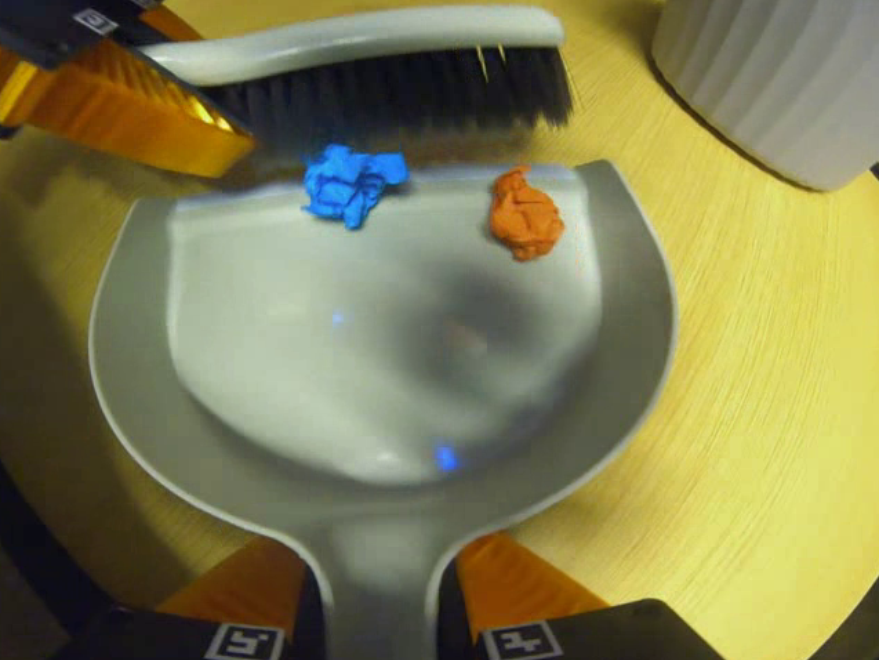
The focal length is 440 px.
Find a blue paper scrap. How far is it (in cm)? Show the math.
Location: (349, 184)
Edges: (302, 180), (388, 193)
Apparent size = sqrt((388 - 302)^2 + (193 - 180)^2) = 87 px
Actual size: about 3.7 cm
Depth = focal length * actual size / apparent size = 440 * 3.7 / 87 = 18.7 cm
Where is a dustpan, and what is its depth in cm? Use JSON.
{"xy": [377, 370], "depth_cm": 17.3}
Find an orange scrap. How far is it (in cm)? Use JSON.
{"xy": [526, 213], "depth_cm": 16.8}
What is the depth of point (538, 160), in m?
0.209
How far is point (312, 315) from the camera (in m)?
0.184
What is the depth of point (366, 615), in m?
0.087
